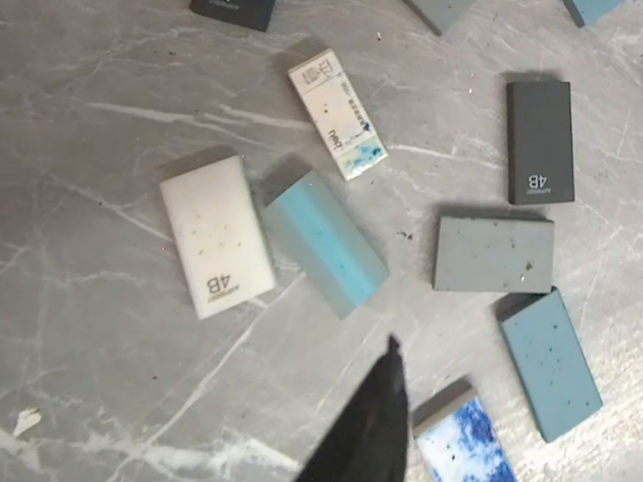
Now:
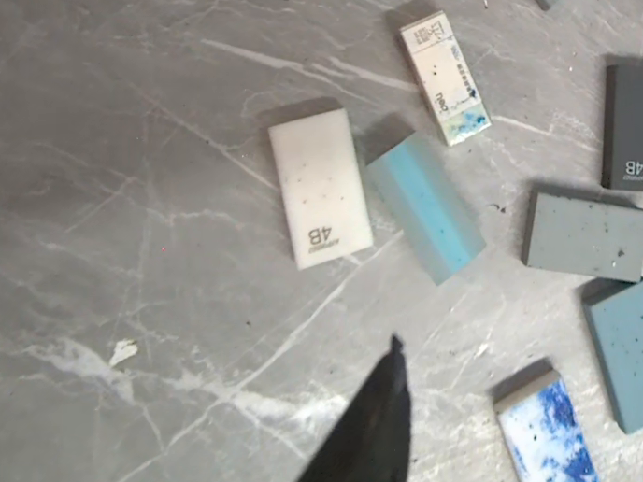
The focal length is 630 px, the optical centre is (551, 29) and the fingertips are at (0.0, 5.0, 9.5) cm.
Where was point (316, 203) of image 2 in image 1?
[212, 253]
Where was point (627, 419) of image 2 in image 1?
[547, 429]
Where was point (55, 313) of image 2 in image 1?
out of view
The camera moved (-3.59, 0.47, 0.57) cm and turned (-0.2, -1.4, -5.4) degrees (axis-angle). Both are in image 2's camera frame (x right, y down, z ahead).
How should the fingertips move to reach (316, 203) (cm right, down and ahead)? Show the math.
Same point in image 1: (212, 253)
Lens distortion: small
Without the rotation = (212, 253) rotated by (0.2, 1.4, 5.4) degrees = (213, 216)
Disparity in x = 213 - 316 = -103 px
Pixels from centre = 213 - 551 = -338 px
Depth = (focal length · move right - pixels from centre · move ahead) / disparity = (630 · (-3.59) - (-338) · 0.57) / (-103) = (-2261.7 - (-192.66)) / (-103) = -2069.04 / (-103) = 20.1 cm
Right of the camera ≈ -7.5 cm
Down from the camera ≈ 5.2 cm
Offset = (right, down, depth) - fingertips = (-7.5, 5.2, 20.1) - (0.0, 5.0, 9.5) = (-7.5, 0.2, 10.6) cm
Is that point where the fingertips would close? no
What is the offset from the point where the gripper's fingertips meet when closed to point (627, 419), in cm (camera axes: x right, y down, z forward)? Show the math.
Same point in image 1: (547, 429)
Lens distortion: small
Without the rotation = (547, 429) rotated by (0.2, 1.4, 5.4) degrees = (525, 424)
Disparity in x = 525 - 627 = -102 px
Pixels from centre = 525 - 551 = -26 px
Depth = (focal length · move right - pixels from centre · move ahead) / disparity = (630 · (-3.59) - (-26) · 0.57) / (-102) = (-2261.7 - (-14.82)) / (-102) = -2246.88 / (-102) = 22.0 cm
Right of the camera ≈ 2.7 cm
Down from the camera ≈ 12.8 cm
Offset = (right, down, depth) - fingertips = (2.7, 12.8, 22.0) - (0.0, 5.0, 9.5) = (2.7, 7.8, 12.5) cm
Is that point where the fingertips would close? no
